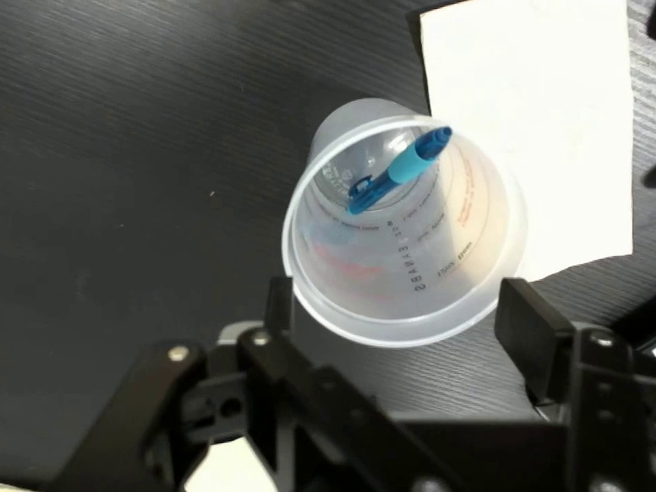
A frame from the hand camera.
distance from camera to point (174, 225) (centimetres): 29.7
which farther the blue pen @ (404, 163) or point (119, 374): point (119, 374)
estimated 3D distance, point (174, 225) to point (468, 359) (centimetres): 21.9
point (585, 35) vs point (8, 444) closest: point (585, 35)
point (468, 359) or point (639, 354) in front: point (639, 354)
